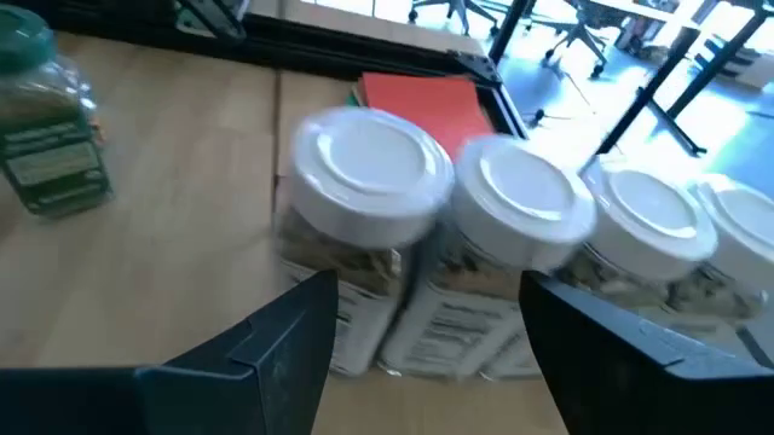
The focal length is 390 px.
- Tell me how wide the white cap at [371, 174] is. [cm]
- 4.1 centimeters
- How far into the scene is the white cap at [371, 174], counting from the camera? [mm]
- Close to 102 millimeters.
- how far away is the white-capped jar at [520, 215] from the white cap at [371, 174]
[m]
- Close to 0.041 meters.
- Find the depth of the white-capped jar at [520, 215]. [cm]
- That's 10.6 centimeters.
